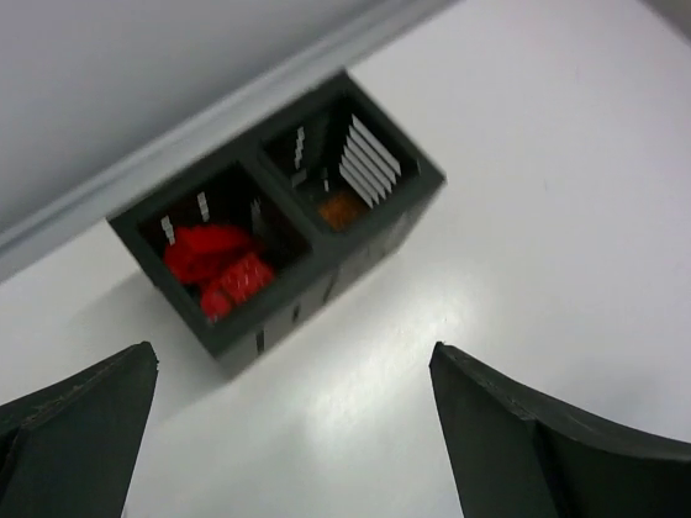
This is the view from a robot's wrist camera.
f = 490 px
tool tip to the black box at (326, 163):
0.290 m
